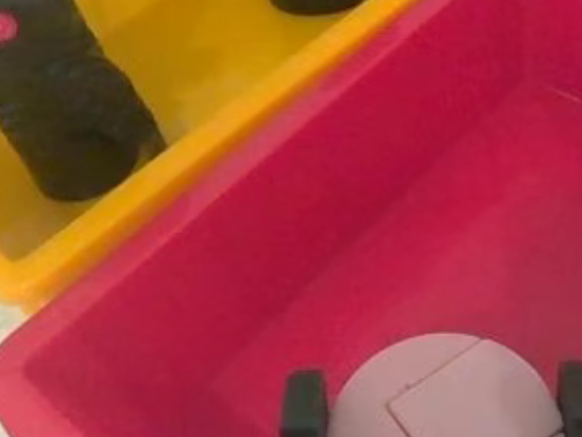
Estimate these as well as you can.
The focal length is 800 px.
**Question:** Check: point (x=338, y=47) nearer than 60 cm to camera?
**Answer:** yes

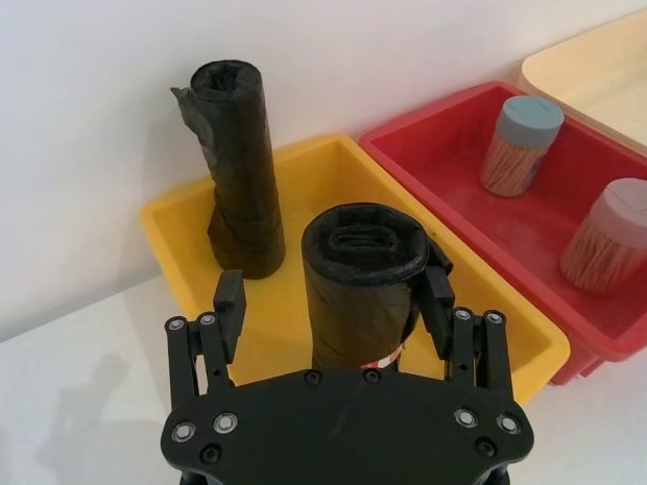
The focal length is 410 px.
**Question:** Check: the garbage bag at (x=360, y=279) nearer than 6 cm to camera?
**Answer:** no

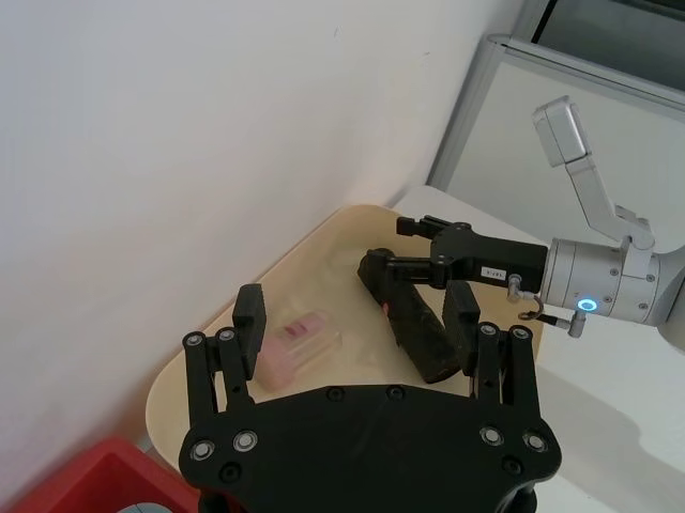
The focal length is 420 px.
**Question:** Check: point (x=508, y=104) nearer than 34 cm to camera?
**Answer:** no

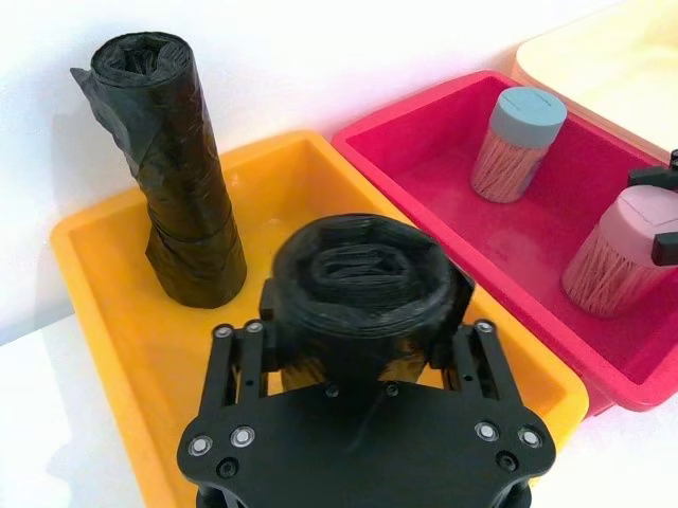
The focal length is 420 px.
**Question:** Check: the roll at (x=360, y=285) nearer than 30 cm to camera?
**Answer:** yes

